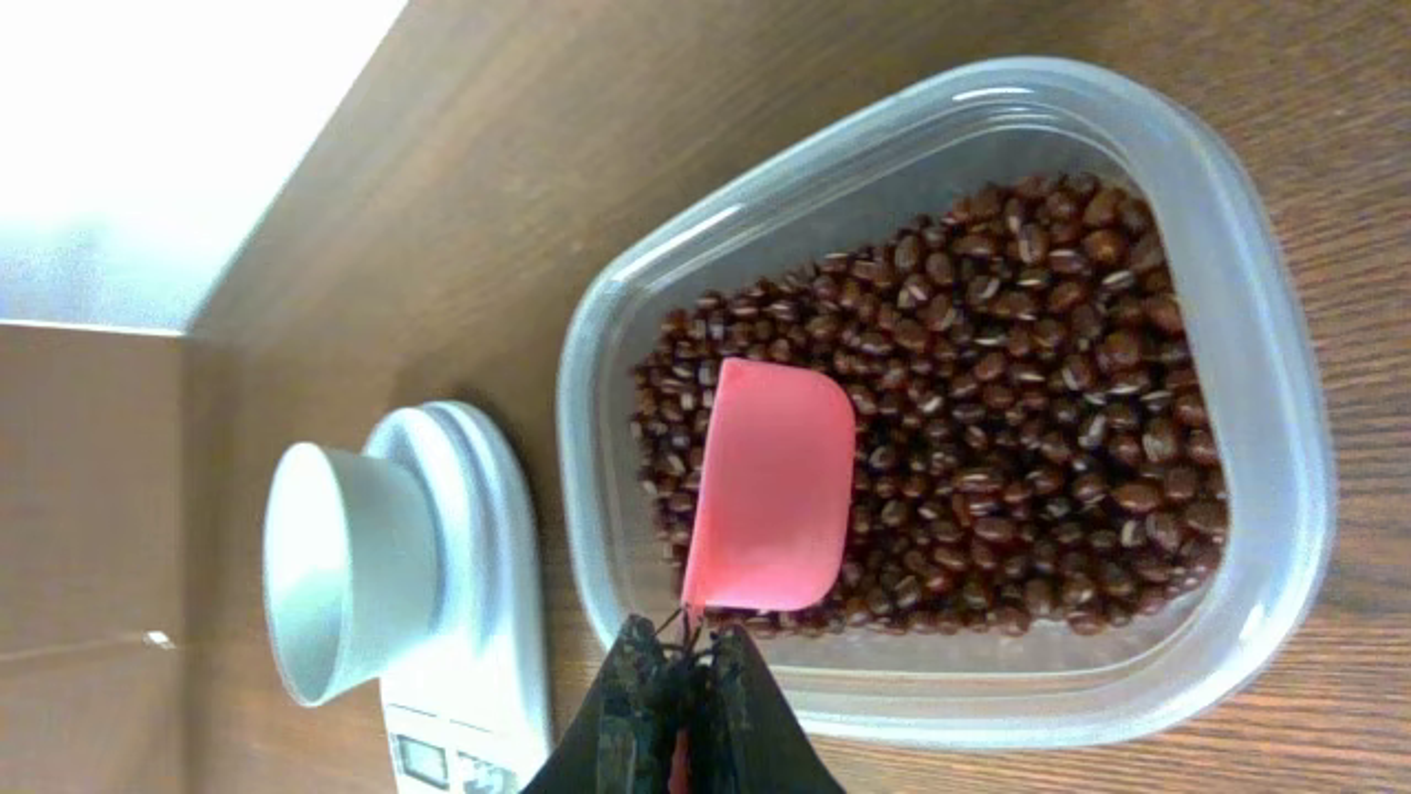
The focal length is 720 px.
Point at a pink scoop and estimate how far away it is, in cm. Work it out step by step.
Position in the image: (777, 473)
Edge pixels: (756, 608), (795, 369)
Apparent span = √((795 − 756)² + (608 − 369)²) = 242 px
True span ≈ 3.6 cm
Depth = focal length × true span / apparent span = 720 × 3.6 / 242 = 10.7 cm
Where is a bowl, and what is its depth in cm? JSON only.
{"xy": [1006, 120], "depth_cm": 12.3}
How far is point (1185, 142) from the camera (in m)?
0.10
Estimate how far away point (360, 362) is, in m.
0.52
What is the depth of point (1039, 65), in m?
0.11
